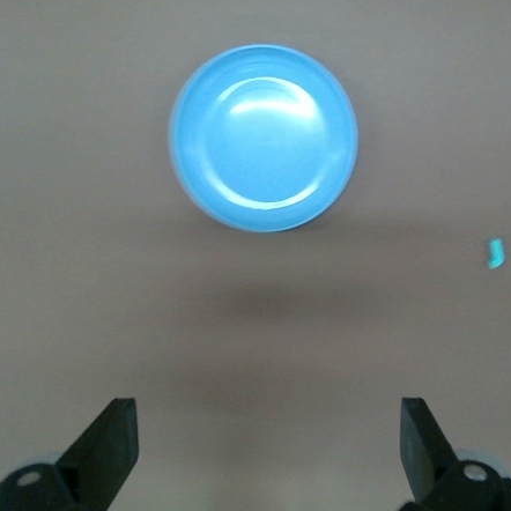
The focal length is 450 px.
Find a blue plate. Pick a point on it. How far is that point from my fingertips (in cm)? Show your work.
Where the fingertips would meet: pixel (270, 408), depth ≈ 16.4 cm
Blue plate: pixel (264, 138), depth ≈ 49.8 cm
Ahead = object depth − fingertip depth = 49.8 − 16.4 = 33.4 cm
Right of the fingertips ≈ -2.8 cm
Down from the fingertips ≈ -17.4 cm
Distance = √(ahead² + right² + down²) = √(33.4² + (-2.8)² + (-17.4)²) = 37.8 cm
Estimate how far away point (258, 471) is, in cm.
59.7
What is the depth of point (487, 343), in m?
0.559
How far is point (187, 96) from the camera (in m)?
0.479
